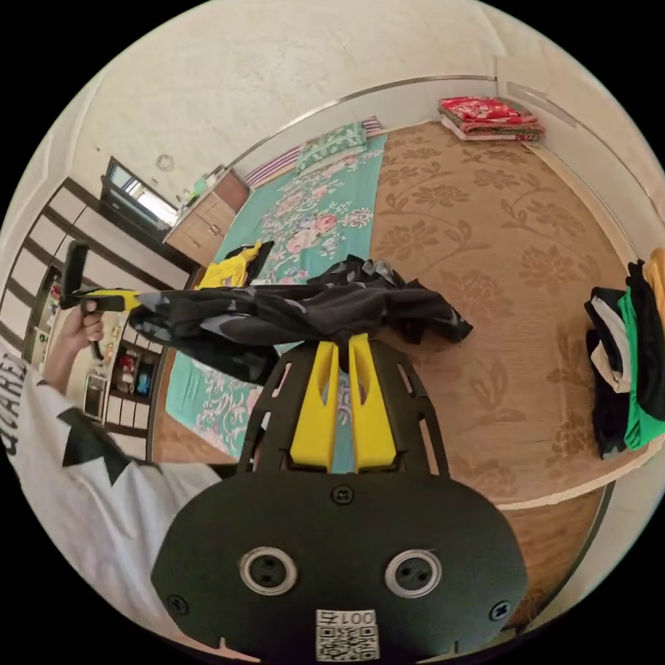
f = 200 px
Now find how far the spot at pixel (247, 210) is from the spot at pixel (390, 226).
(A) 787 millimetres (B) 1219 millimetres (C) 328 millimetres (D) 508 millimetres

(B) 1219 millimetres

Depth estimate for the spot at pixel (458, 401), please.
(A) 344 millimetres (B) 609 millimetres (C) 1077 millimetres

(A) 344 millimetres

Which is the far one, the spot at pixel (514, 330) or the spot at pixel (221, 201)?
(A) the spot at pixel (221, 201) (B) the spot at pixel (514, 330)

(A) the spot at pixel (221, 201)

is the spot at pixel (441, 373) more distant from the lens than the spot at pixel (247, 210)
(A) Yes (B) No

(B) No

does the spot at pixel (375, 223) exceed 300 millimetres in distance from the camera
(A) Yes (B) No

(A) Yes

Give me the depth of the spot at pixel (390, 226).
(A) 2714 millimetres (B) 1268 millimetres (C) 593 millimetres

(C) 593 millimetres

